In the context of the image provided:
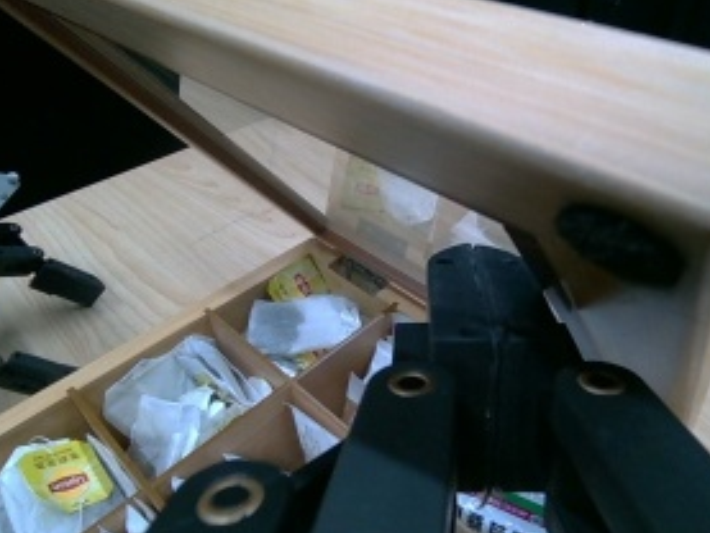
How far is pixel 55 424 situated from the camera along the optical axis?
26.4 cm

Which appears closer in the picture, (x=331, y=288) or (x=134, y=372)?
(x=134, y=372)

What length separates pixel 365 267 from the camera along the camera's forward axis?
31.8 cm

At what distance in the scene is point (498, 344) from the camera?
0.078 meters

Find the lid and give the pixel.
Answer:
[398,85]

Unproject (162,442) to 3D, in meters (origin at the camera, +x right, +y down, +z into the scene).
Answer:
(-0.082, 0.076, 0.255)

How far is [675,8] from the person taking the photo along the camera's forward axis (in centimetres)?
185.7

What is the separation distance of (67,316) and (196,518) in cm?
40.7

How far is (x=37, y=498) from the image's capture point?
0.772 ft

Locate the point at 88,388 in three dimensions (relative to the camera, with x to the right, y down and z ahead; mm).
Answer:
(-119, 55, 271)

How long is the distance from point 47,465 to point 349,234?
0.564 feet

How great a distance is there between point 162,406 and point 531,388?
22.3 cm

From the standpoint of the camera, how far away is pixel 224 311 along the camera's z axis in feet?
1.007

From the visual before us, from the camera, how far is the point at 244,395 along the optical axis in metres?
0.272

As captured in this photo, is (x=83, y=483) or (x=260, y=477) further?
(x=83, y=483)

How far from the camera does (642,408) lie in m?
0.061

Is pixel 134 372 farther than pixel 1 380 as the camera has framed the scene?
No

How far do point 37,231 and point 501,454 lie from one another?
514mm
